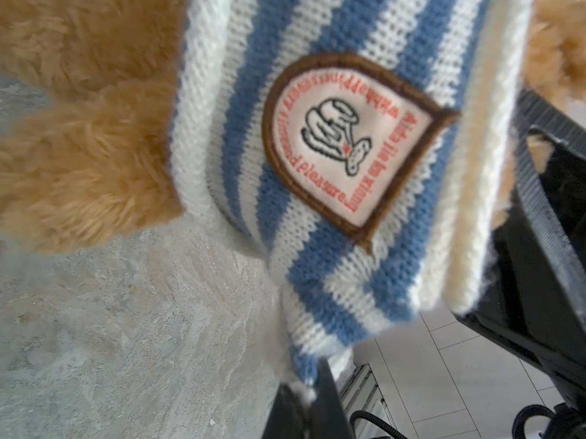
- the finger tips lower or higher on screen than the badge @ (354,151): Lower.
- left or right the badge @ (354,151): Right.
